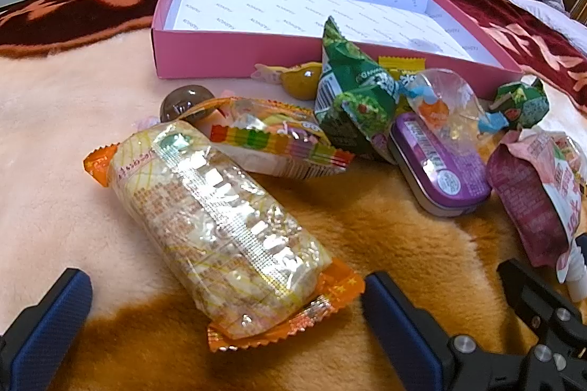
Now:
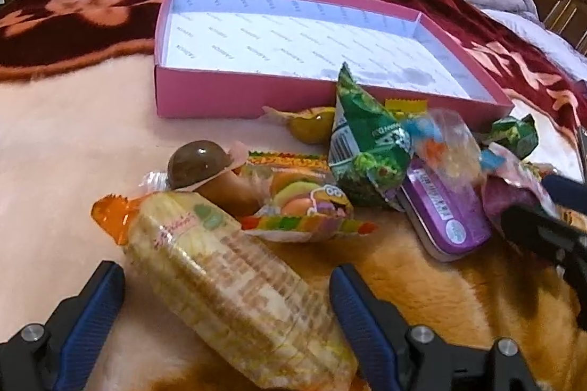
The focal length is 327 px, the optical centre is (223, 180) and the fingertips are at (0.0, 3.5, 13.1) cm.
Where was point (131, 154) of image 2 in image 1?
[128, 110]
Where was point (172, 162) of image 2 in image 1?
[163, 106]
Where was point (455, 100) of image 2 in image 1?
[456, 61]
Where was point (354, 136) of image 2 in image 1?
[338, 82]
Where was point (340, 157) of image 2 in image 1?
[326, 104]
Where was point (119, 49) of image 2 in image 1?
[130, 25]
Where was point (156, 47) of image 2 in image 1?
[156, 15]
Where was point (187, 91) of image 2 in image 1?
[182, 51]
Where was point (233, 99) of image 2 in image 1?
[226, 58]
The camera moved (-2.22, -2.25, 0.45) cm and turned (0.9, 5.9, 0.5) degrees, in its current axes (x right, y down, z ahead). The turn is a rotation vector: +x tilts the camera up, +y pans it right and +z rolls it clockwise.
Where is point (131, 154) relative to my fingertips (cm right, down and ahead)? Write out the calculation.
Match in image 1: (128, 110)
Lens distortion: small
Without the rotation = (128, 110) rotated by (-0.9, -5.9, -0.5) degrees = (90, 114)
Disparity in x = 90 - 131 = -41 px
Pixels from centre = 90 - 223 = -133 px
Depth = (focal length × move right - pixels from centre × move ahead) / disparity = (327 × (-2.22) - (-133) × 0.45) / (-41) = (-725.94 - (-59.85)) / (-41) = -666.09 / (-41) = 16.2 cm
Right of the camera = (x - centre x) × depth / focal length = (131 - 223) × 16.2 / 327 = -4.6 cm
Down from the camera = (y - centre y) × depth / focal length = (154 - 180) × 16.2 / 327 = -1.3 cm
From the fingertips = (right, down, depth) - fingertips = (-4.6, -1.3, 16.2) - (0.0, 3.5, 13.1) = (-4.6, -4.8, 3.1) cm
Between the fingers? no
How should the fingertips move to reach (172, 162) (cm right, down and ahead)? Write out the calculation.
Match in image 1: (163, 106)
Lens distortion: small
Without the rotation = (163, 106) rotated by (-0.9, -5.9, -0.5) degrees = (127, 110)
Disparity in y = 110 - 162 = -52 px
Pixels from centre = 110 - 180 = -70 px
Depth = (focal length × move down - pixels from centre × move ahead) / disparity = (327 × (-2.25) - (-70) × 0.45) / (-52) = (-735.75 - (-31.5)) / (-52) = -704.25 / (-52) = 13.5 cm
Right of the camera = (x - centre x) × depth / focal length = (172 - 223) × 13.5 / 327 = -2.1 cm
Down from the camera = (y - centre y) × depth / focal length = (162 - 180) × 13.5 / 327 = -0.7 cm
From the fingertips = (right, down, depth) - fingertips = (-2.1, -0.7, 13.5) - (0.0, 3.5, 13.1) = (-2.1, -4.2, 0.4) cm
Between the fingers? no
